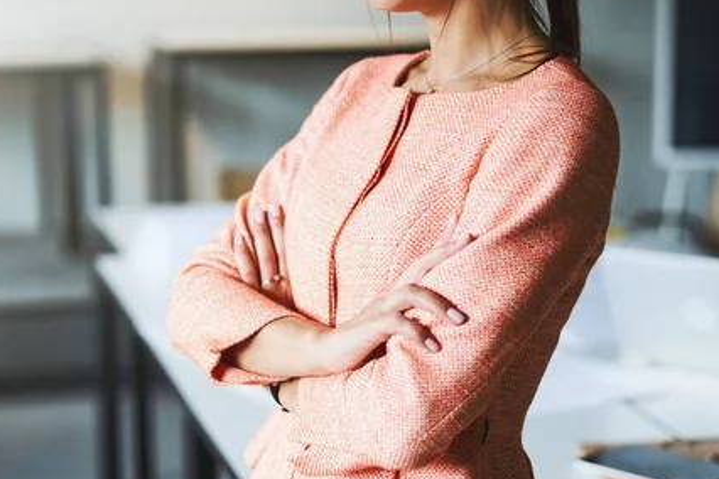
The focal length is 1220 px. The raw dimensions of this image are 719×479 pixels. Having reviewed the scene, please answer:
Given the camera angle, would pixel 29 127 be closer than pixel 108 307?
No

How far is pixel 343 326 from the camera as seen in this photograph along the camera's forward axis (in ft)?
3.12

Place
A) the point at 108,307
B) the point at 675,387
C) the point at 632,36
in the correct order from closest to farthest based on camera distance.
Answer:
the point at 675,387, the point at 108,307, the point at 632,36

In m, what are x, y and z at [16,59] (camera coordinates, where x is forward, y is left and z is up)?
(3.90, 1.11, 0.58)

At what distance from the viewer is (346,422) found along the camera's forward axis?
92 cm

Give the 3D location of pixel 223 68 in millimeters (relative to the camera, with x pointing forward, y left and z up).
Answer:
(4724, 528, 666)

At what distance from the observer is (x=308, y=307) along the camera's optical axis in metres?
1.03

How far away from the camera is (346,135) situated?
105 cm

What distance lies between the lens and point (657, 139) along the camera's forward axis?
4190mm

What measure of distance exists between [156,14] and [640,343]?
317cm

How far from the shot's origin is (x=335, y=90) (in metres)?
1.14

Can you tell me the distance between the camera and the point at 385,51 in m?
4.35

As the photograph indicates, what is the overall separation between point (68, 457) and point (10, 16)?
1.81 metres

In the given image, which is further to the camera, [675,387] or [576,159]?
[675,387]

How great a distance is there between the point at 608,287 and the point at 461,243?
97 cm

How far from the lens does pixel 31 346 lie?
405cm

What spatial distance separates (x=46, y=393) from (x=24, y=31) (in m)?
1.35

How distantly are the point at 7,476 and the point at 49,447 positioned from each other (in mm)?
253

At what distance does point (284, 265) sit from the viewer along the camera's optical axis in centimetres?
111

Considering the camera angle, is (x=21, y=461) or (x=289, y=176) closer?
(x=289, y=176)

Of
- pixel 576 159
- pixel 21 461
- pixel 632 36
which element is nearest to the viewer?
pixel 576 159

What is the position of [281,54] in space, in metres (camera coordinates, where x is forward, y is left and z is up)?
(4.32, 0.28, 0.66)

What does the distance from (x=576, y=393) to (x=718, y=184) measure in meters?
1.97
